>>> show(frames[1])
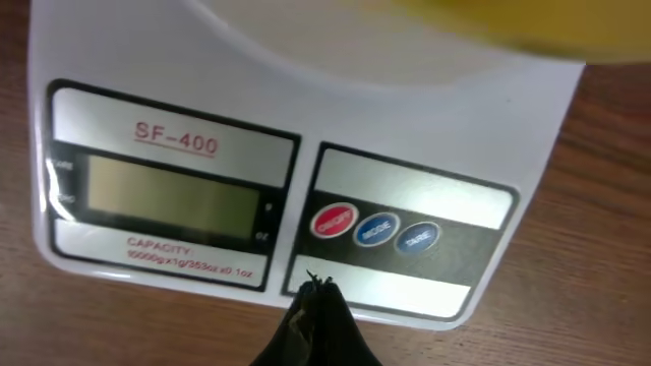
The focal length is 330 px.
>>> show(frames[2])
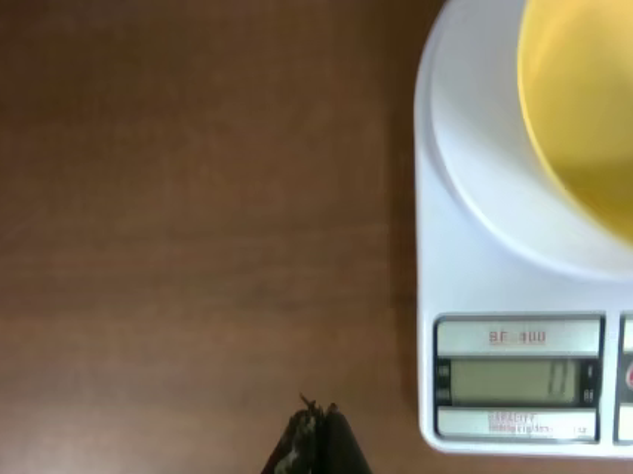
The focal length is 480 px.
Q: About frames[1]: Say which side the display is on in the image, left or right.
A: left
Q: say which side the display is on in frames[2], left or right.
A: right
